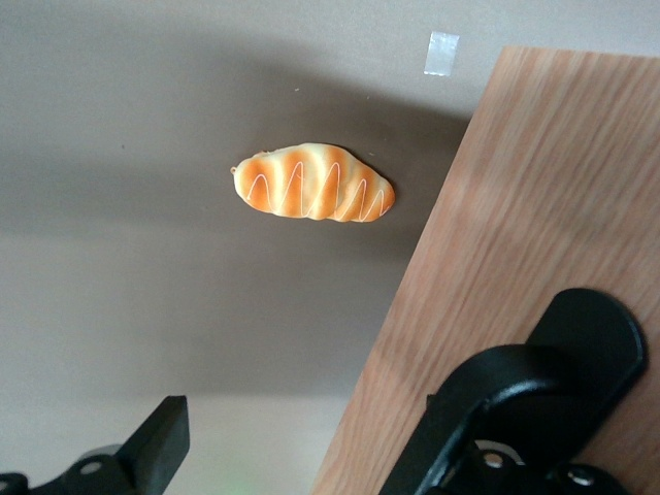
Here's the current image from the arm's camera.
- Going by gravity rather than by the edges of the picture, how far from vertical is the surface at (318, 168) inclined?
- 60°.
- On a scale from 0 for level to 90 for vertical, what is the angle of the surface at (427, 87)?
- 0°.
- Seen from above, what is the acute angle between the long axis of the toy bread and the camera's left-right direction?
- 14°.
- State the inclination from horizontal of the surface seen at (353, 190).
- 12°.
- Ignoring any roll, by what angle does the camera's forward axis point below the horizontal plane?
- 58°.
